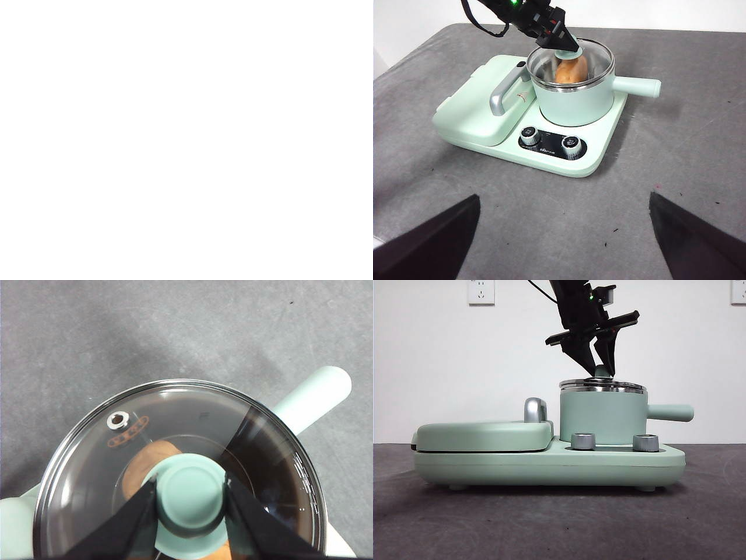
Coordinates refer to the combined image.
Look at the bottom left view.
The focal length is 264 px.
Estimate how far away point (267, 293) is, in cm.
37.1
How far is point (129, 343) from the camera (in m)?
0.340
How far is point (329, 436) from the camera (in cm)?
31.6
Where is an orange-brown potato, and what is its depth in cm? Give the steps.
Pixel: (142, 464)
Edges: (122, 485), (170, 442)
Apparent span = sqrt((170 - 122)**2 + (485 - 442)**2) = 64 px
Physical span ~ 3.8 cm
Distance = focal length * physical span / apparent span = 264 * 3.8 / 64 = 15.7 cm
